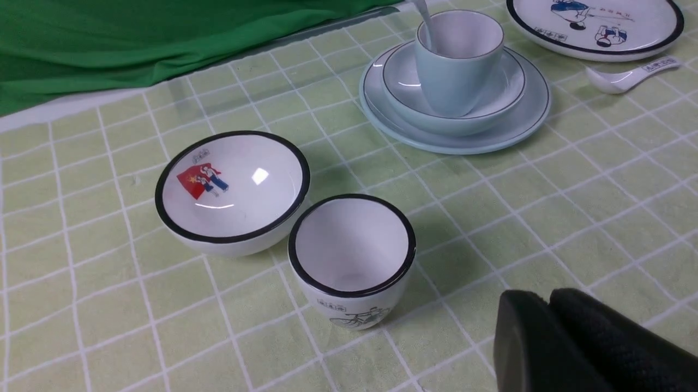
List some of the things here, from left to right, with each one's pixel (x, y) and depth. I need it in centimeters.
- green cloth: [49, 49], 49.1 cm
- white bowl with black rim: [240, 193], 40.4 cm
- white bowl with black rim: [351, 256], 33.7 cm
- light blue bowl: [401, 86], 45.0 cm
- light blue cup: [453, 79], 40.4 cm
- light blue plate: [533, 109], 45.2 cm
- white plate with black rim: [599, 30], 54.8 cm
- white ceramic spoon: [621, 83], 48.7 cm

